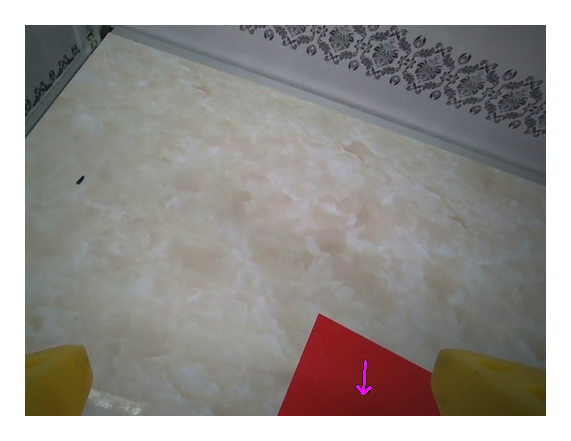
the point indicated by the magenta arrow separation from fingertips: 26.6 centimeters
